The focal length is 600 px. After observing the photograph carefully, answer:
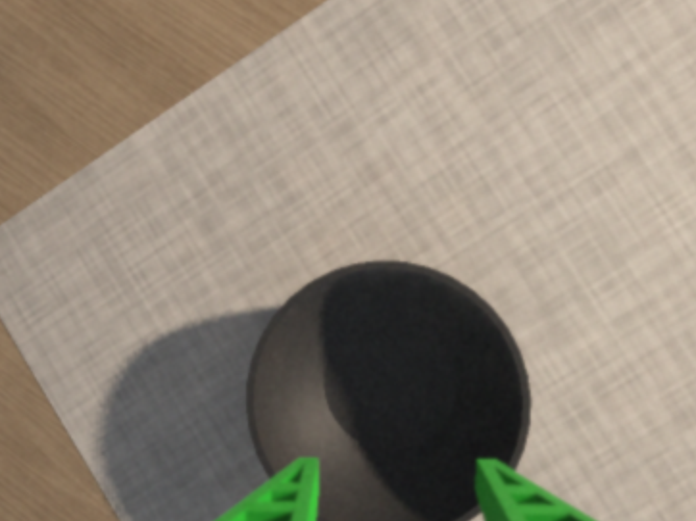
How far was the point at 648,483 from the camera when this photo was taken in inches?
9.62

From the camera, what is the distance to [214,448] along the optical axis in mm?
266

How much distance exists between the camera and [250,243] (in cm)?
26.5

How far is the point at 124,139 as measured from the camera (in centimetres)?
27.3

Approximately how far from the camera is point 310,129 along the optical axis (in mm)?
263

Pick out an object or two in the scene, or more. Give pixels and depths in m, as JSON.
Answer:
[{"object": "bowl", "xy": [389, 398], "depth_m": 0.253}]

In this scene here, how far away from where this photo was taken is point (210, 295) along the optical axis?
26.7 cm

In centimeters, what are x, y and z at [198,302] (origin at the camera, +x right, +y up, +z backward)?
(-6.7, -1.9, -26.8)

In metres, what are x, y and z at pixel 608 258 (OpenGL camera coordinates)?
(0.108, 0.001, -0.247)

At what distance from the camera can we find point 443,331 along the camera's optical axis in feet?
0.813

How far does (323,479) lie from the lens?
23.9 cm

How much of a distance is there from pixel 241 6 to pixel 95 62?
0.235 feet
